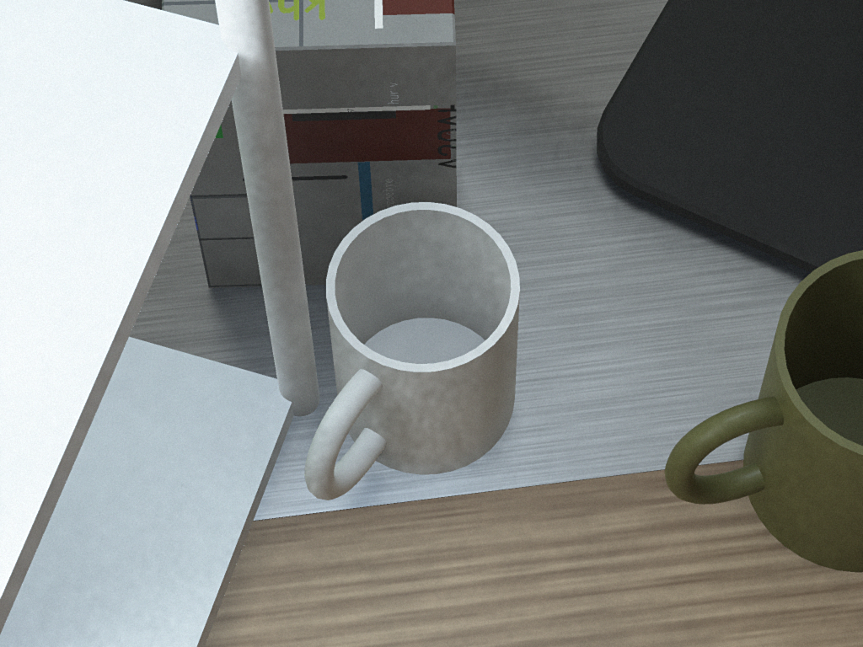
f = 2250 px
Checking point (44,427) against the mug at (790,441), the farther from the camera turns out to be the mug at (790,441).
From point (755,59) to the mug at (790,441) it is 20.3 centimeters.
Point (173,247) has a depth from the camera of 85.6 centimeters.
